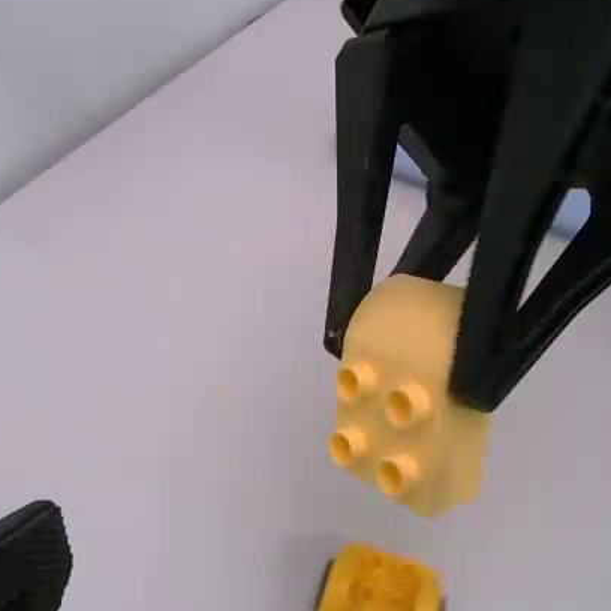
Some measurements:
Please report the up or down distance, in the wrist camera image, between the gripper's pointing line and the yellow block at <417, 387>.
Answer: Up: 0.9 centimeters
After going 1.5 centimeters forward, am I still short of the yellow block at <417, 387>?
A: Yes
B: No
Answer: A: Yes
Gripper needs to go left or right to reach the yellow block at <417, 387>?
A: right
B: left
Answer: A: right
